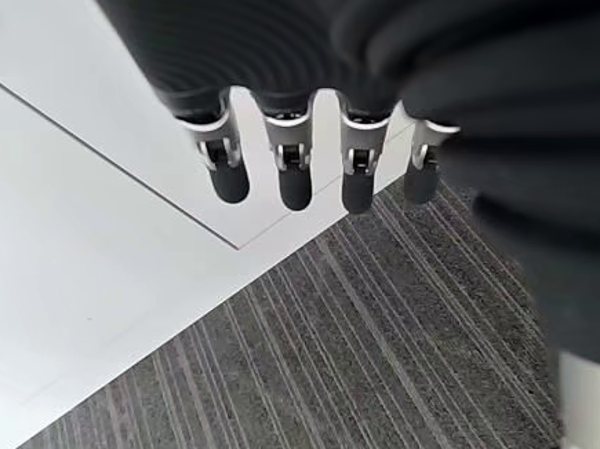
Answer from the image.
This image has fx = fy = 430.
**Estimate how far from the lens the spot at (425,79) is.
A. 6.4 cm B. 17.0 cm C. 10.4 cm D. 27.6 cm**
A

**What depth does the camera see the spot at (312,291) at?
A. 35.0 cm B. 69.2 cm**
B

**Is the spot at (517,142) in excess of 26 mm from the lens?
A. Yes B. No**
A

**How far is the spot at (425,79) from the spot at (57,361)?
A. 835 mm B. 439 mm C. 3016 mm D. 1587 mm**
A

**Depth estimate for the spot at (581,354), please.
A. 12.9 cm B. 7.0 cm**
B

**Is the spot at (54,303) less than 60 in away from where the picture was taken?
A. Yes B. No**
A

